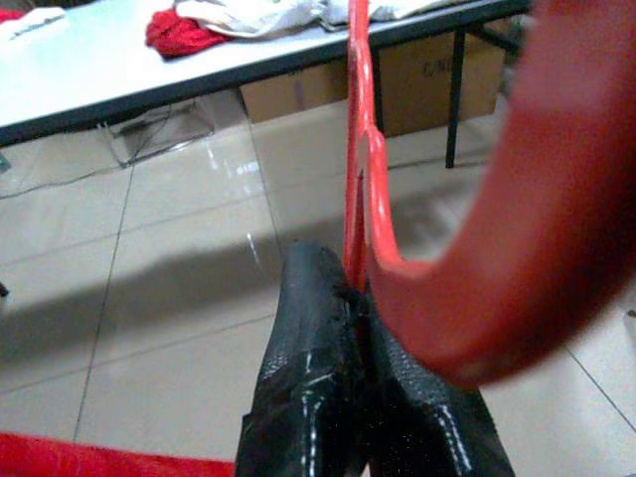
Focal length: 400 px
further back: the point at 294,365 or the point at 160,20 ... point at 160,20
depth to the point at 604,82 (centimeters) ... 5.1
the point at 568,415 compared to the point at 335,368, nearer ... point at 335,368
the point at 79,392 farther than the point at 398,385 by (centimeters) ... 92.4
